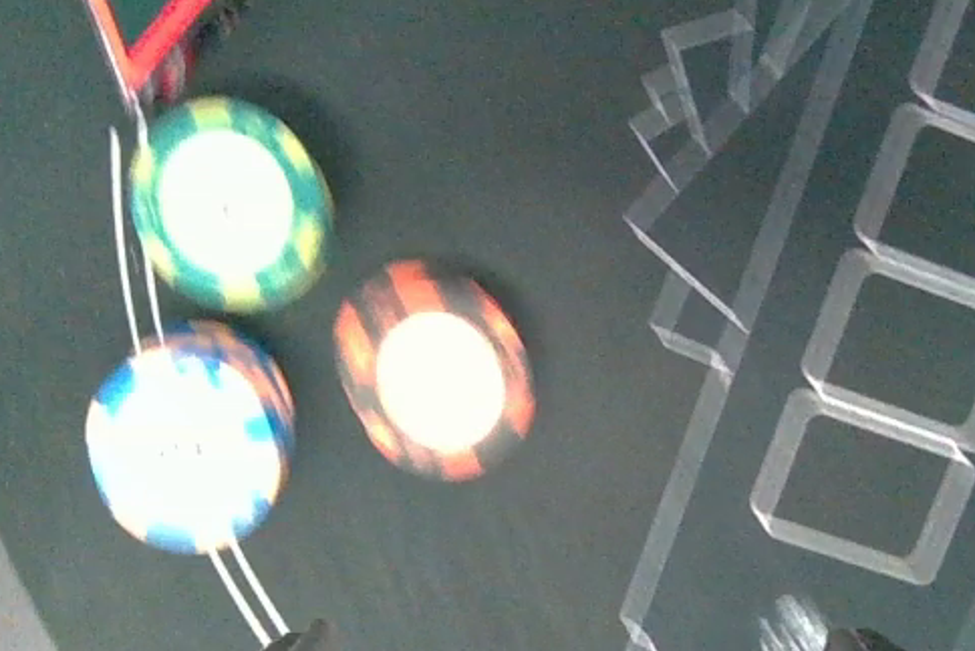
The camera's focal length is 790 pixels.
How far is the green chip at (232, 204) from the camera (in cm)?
16.9
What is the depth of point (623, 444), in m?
0.190
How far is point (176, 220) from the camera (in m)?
0.165
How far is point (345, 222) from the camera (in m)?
0.180
